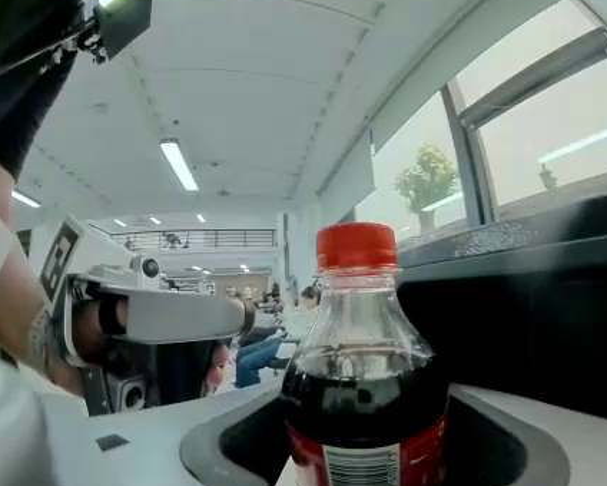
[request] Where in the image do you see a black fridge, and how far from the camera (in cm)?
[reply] This photo doesn't show any black fridge.
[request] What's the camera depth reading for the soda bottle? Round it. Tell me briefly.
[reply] Looks like 6 cm.
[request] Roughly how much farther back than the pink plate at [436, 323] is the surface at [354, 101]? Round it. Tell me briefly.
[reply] I can't find the pink plate in this picture.
